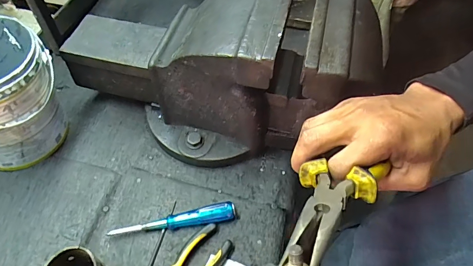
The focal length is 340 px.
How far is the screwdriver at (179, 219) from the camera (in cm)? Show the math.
Opposite edges: (106, 233), (236, 211)
True span parallel to the image plane ≈ 20.5 cm
Apparent span = √((236 - 106)² + (233 - 211)²) = 132 px
Distance = focal length · true span / apparent span = 340 · 20.5 / 132 = 52.8 cm
